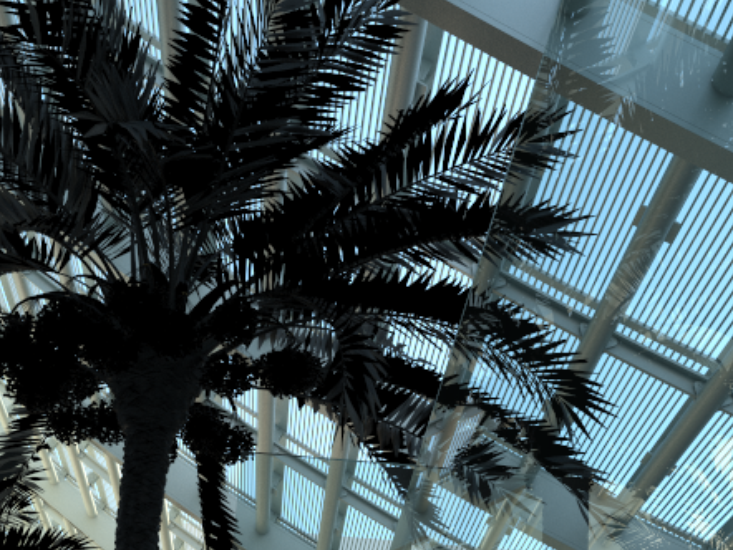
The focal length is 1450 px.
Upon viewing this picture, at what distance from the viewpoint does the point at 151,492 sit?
299 inches

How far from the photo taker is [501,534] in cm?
239

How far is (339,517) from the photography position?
4076mm

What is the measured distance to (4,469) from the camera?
965cm

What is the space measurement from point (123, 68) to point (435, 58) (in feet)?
11.6

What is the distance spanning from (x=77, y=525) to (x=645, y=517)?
25176 millimetres

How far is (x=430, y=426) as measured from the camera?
3.85 m

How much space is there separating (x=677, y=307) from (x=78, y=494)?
25424mm

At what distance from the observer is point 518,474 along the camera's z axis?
2294 mm

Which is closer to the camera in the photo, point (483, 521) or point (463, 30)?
point (483, 521)

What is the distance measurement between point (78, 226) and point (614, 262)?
562 cm

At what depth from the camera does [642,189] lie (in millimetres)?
1667

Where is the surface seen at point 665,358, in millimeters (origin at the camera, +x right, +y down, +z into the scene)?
(295, 85, 1464)

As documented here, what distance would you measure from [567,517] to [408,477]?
232 centimetres

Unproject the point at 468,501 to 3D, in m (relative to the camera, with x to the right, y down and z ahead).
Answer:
(0.21, 0.45, 2.88)

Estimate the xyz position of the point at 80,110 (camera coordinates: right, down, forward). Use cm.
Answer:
(-137, -77, 715)

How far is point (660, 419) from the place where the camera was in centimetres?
145

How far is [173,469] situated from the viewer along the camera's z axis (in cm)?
1993

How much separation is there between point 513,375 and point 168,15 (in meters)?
8.91
